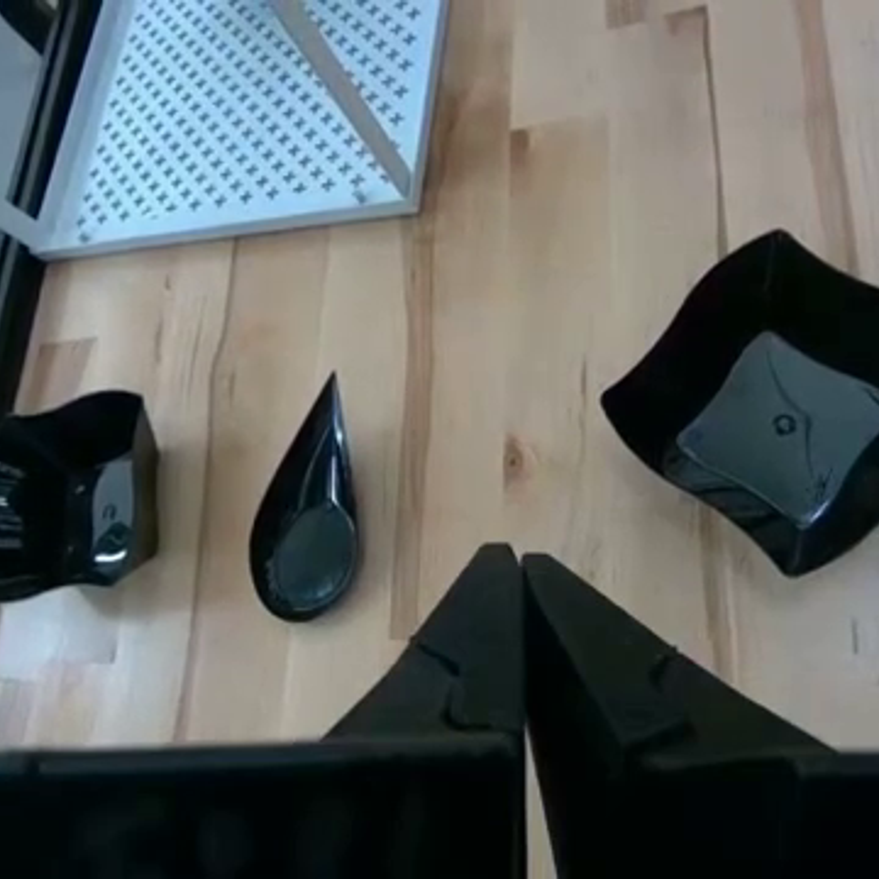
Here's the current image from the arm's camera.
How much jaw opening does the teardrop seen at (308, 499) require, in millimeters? Around 38 millimeters across.
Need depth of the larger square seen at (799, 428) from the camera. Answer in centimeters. I'd say 26.4 centimeters.
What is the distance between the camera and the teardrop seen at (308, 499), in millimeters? About 316 millimeters.
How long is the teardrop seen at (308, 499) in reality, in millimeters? close to 79 millimeters
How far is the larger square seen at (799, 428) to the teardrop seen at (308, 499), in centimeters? Approximately 18.3 centimeters.
